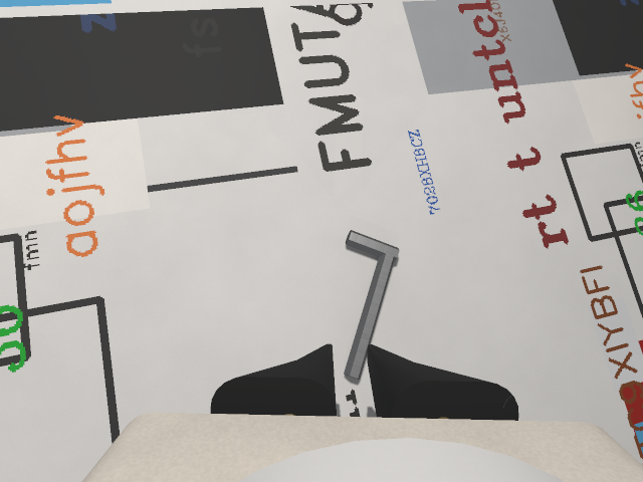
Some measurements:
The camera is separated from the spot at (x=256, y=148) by 21.2 centimetres.
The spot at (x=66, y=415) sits 17.0 centimetres from the camera.
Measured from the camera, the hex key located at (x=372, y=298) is 19.8 centimetres away.
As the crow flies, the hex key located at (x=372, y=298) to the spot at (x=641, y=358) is 17.1 centimetres.
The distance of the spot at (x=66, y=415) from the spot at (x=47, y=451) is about 1.5 centimetres.
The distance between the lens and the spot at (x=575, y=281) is 23.0 centimetres.
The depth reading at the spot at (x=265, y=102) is 21.8 centimetres.
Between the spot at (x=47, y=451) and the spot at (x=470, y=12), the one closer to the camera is the spot at (x=47, y=451).
